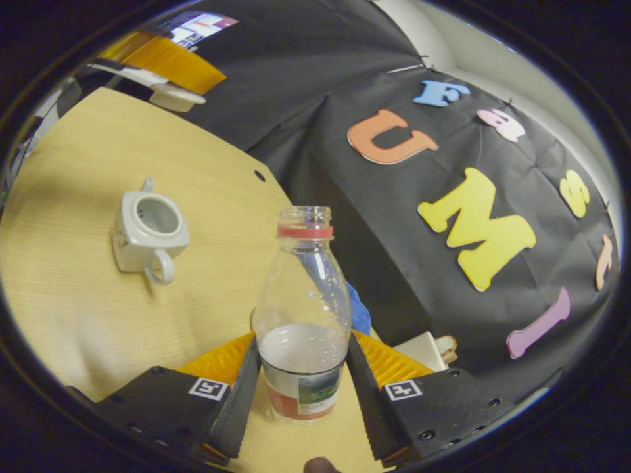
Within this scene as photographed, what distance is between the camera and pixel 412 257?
0.647m

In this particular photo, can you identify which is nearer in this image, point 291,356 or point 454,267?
point 291,356

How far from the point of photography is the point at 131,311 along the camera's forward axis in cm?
11.7

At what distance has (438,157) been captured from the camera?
61.9 centimetres

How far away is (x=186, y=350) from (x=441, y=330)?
687 mm

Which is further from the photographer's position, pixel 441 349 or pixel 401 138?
pixel 401 138

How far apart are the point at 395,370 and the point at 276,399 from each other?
0.297 ft

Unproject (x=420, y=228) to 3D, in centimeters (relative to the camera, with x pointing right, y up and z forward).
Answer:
(34.7, 3.6, 65.9)

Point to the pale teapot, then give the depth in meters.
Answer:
[147,234], 0.128 meters

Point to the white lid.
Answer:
(175, 98)

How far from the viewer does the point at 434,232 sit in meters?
0.637

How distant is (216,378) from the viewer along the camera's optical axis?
69 mm

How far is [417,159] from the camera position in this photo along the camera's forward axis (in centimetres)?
64.5

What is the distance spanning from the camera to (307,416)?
10.3cm

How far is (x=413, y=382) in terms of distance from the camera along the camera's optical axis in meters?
0.063

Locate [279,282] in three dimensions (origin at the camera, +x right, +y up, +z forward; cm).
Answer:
(-1.8, -2.6, 10.7)

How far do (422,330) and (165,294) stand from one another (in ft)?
2.290

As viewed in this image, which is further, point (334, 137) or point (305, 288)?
point (334, 137)

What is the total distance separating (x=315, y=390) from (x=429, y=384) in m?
0.073

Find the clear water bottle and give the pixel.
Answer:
(302, 295)
